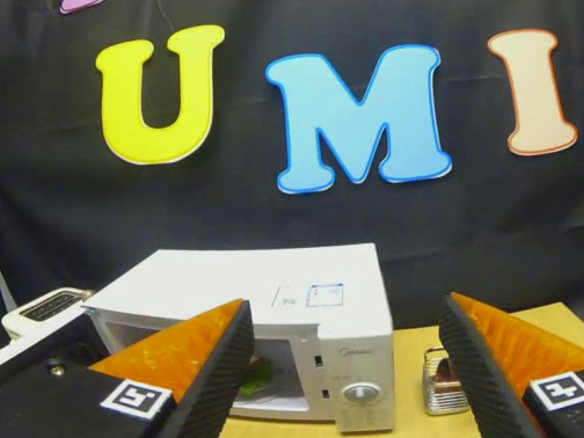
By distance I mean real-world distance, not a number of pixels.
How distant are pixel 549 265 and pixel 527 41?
22.34 inches

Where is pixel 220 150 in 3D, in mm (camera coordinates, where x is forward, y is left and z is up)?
(695, 139, 145)

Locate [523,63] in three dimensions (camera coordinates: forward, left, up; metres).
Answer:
(0.598, -0.480, 0.350)

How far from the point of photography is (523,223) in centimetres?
67.2

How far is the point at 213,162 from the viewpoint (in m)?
0.70

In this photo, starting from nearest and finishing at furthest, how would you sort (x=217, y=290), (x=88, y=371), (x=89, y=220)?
(x=88, y=371)
(x=217, y=290)
(x=89, y=220)

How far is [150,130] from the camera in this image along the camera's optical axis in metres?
0.68

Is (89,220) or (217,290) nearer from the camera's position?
(217,290)

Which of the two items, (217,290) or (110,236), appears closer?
(217,290)

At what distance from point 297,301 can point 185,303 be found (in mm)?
142

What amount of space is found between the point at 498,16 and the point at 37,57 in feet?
3.61

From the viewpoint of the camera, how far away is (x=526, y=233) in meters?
0.68

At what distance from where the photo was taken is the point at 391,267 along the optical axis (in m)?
0.74

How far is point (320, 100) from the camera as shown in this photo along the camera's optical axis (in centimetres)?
66.2

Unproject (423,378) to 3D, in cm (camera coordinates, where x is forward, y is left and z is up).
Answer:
(51.0, -19.0, -29.4)

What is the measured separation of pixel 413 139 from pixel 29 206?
0.92 m

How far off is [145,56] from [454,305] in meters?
0.75

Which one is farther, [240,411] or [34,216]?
[34,216]

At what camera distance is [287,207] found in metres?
0.72

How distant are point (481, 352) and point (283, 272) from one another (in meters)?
0.45

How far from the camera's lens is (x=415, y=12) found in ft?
1.98

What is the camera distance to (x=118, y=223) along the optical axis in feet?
2.46

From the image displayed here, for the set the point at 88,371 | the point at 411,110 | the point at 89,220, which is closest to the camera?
the point at 88,371
